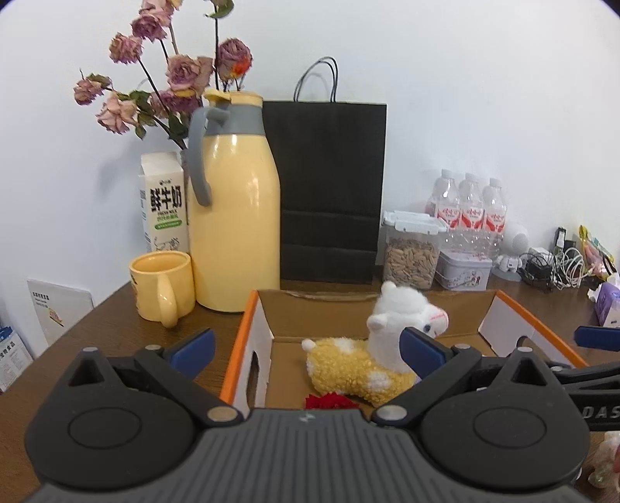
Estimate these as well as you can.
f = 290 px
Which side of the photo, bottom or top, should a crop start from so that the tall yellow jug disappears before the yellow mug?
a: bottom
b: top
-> b: top
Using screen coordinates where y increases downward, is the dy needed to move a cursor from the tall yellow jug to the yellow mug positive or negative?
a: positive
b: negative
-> a: positive
